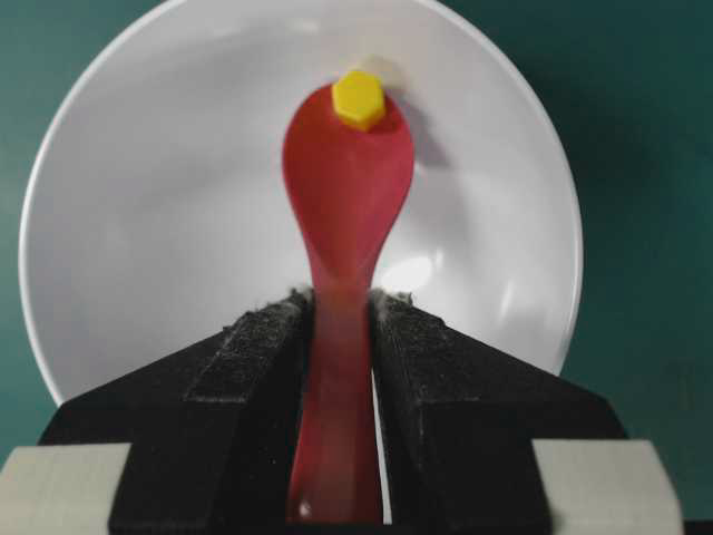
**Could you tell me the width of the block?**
roughly 1.5 cm

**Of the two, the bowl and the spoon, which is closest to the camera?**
Should be the spoon.

